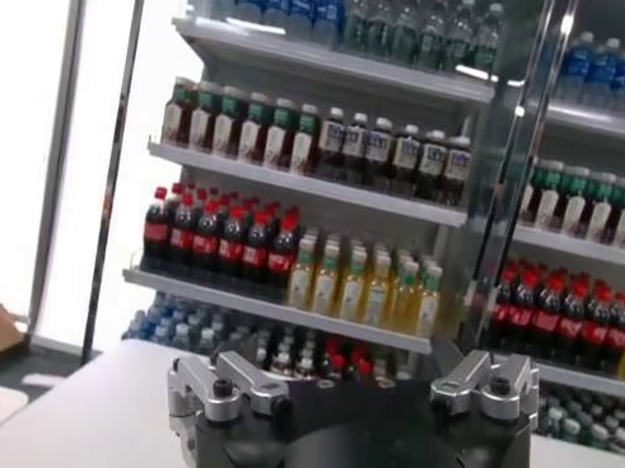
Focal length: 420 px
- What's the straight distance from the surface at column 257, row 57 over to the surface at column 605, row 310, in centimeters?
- That's roughly 121.8 cm.
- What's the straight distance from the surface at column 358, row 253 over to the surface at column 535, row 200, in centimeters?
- That's roughly 51.4 cm.
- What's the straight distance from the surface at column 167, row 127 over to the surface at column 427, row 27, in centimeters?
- That's roughly 76.9 cm.
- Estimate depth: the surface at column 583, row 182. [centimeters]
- Estimated at 113.7 cm.
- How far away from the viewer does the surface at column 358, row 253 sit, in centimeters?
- Somewhere near 116.4 cm.
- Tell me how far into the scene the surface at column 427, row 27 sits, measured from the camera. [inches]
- 45.2 in or so.
